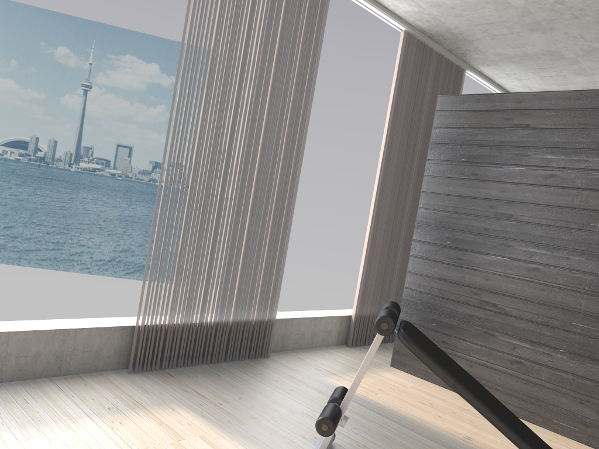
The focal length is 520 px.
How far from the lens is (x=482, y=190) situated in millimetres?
3679

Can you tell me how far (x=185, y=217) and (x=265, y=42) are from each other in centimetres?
123

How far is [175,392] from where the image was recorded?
2830mm

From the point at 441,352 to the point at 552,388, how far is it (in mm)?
1455

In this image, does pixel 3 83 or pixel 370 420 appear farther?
pixel 3 83

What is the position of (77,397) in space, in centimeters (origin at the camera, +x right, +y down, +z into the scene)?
(-109, 85, 256)

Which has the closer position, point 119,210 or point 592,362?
point 592,362

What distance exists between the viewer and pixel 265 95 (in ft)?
11.2

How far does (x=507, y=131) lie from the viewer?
3.60 metres

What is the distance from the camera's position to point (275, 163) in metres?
3.54

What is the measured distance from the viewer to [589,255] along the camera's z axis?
317 cm

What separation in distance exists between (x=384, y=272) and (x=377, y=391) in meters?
1.41

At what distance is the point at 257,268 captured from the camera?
3.58 meters

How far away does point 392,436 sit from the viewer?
274 cm

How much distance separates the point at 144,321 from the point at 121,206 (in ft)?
98.0

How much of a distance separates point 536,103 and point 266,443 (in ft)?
8.99

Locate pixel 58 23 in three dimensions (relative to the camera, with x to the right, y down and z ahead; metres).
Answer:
(-13.74, -11.44, 29.54)

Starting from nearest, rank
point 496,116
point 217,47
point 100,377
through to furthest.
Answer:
point 100,377 < point 217,47 < point 496,116

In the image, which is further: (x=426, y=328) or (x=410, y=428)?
(x=426, y=328)

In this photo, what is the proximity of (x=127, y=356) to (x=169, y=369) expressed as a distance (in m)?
0.27

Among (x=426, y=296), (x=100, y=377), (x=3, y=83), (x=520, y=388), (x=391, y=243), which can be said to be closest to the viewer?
(x=100, y=377)

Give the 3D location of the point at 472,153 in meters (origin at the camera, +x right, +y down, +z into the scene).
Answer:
(1.26, -0.52, 3.76)

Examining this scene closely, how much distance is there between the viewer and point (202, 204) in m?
3.23
